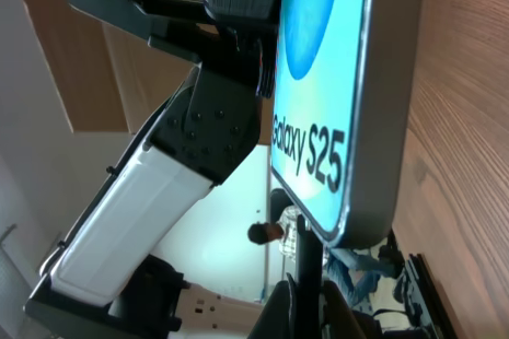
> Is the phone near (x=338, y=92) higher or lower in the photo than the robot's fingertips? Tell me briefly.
In the photo, the phone near (x=338, y=92) appears higher than the robot's fingertips.
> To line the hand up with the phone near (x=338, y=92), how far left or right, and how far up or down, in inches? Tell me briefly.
Approximately 0.2 inches to the right and 2.4 inches up.
